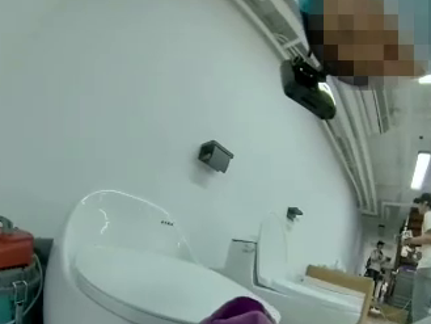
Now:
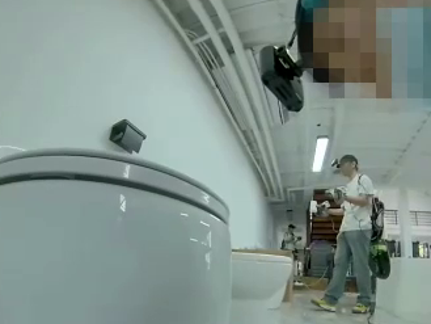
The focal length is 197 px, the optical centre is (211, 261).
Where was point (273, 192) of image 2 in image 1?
[366, 204]
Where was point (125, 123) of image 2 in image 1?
[213, 144]
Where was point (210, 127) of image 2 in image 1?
[301, 136]
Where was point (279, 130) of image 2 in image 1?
[377, 139]
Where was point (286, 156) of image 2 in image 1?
[383, 168]
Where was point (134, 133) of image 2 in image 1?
[221, 153]
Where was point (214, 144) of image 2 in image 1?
[304, 155]
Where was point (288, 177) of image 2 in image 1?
[384, 190]
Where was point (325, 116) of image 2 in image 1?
[428, 128]
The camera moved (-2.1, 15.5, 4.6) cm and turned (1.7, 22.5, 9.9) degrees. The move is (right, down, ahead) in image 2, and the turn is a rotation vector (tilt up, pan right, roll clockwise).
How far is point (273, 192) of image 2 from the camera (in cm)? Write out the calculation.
Same point in image 1: (366, 204)
Lens distortion: too large to triangulate
Depth by eye ≈ 496.5 cm
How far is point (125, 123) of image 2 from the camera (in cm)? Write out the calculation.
Same point in image 1: (213, 144)
Lens distortion: too large to triangulate
Depth by eye ≈ 87.6 cm
